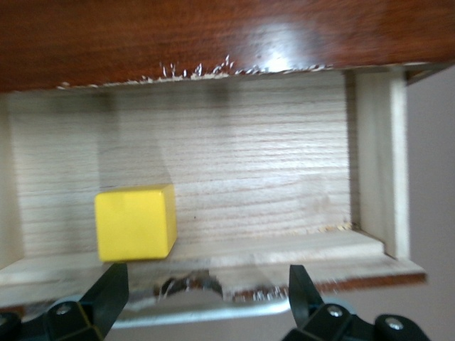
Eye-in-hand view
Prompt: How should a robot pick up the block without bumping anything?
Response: Come in from above with the fingers open, grip two opposite sides gently, and lift it straight up clear of the drawer walls.

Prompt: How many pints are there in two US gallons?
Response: There are 16 US pints in two US gallons.

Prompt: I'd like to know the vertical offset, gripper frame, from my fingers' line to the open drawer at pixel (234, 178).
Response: up 4.4 cm

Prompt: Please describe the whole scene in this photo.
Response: An open drawer with a pale wooden interior is seen from above, with a plain yellow block inside it near the left. A glossy reddish-brown wooden surface with a chipped edge runs across the top. Two black gripper fingers reach in from the bottom of the view, in front of a metallic handle.

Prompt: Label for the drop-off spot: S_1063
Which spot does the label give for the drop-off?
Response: S_1063

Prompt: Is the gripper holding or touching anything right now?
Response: No, its two black fingers are apart and there is nothing between them.

